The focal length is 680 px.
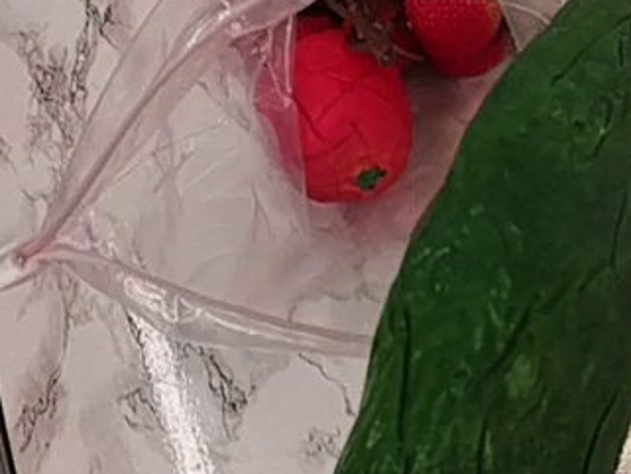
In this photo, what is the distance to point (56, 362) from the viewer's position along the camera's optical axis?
0.304 meters

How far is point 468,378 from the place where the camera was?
78 millimetres

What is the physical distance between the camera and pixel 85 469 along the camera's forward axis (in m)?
0.280

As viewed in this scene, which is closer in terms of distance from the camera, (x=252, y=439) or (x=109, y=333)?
(x=252, y=439)

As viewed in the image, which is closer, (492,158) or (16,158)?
(492,158)

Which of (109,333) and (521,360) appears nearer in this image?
(521,360)

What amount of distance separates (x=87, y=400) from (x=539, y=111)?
25.7cm

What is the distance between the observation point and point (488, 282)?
0.273 ft

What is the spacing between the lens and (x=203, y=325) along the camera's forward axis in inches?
11.47

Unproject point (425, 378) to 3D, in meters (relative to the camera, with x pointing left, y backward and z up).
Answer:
(-0.013, -0.080, -0.017)

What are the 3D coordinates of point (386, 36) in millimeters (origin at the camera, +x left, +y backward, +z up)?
(-26, -258, 79)

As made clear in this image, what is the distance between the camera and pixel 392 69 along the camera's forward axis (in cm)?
25.8

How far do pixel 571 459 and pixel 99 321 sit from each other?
26.6cm

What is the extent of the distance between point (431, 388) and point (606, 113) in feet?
0.164

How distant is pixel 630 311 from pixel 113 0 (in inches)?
15.17

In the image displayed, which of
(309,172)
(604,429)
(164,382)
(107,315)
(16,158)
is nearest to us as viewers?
(604,429)

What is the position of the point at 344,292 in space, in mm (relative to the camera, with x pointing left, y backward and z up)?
(-12, -280, -23)

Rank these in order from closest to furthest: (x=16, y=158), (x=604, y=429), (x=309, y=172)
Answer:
1. (x=604, y=429)
2. (x=309, y=172)
3. (x=16, y=158)

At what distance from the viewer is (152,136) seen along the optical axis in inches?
13.19

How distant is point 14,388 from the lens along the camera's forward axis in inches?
12.00

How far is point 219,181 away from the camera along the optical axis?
12.51 inches

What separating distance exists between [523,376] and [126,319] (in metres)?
0.252
